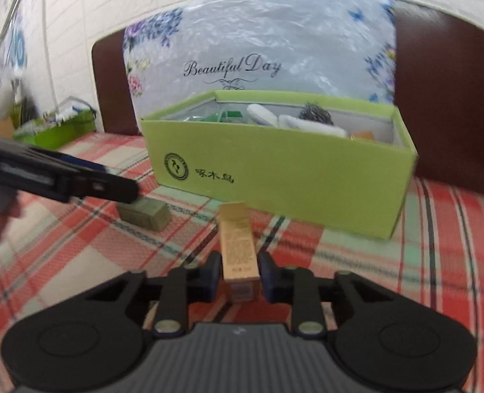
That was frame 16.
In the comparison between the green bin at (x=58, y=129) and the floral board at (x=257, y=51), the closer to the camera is the floral board.
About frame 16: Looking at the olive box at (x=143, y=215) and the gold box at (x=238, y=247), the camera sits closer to the gold box.
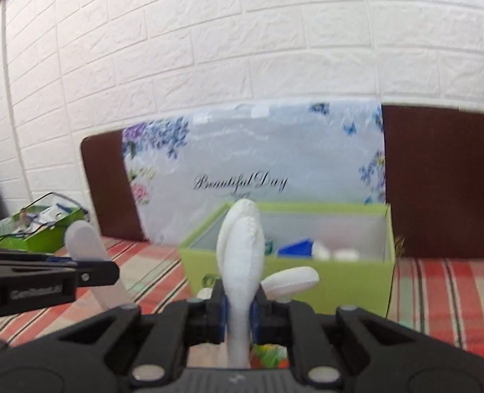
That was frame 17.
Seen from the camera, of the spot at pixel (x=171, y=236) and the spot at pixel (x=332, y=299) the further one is the spot at pixel (x=171, y=236).
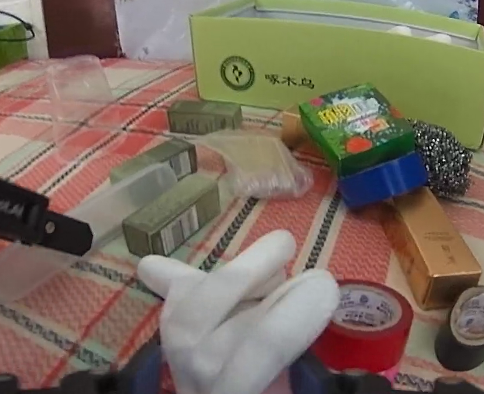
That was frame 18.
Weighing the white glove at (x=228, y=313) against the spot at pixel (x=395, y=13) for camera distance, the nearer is the white glove at (x=228, y=313).
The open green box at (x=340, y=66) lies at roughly thirty-six centimetres from the camera.
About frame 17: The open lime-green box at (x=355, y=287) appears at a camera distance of thirty-one centimetres.
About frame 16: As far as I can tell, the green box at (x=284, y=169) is twenty centimetres from the camera.
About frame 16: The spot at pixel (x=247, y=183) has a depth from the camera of twenty-three centimetres.
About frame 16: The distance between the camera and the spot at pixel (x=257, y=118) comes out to twenty-five centimetres.
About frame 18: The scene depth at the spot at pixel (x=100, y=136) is thirty-eight centimetres.
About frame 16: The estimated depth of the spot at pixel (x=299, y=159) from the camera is nineteen centimetres.
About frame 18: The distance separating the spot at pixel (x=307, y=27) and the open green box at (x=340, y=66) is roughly four centimetres.
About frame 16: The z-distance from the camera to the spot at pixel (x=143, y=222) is twenty-three centimetres.
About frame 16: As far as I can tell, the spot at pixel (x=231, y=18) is twenty-nine centimetres from the camera.
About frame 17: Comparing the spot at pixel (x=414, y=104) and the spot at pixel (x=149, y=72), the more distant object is the spot at pixel (x=149, y=72).
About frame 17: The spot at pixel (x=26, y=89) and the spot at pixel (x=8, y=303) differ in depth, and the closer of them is the spot at pixel (x=8, y=303).
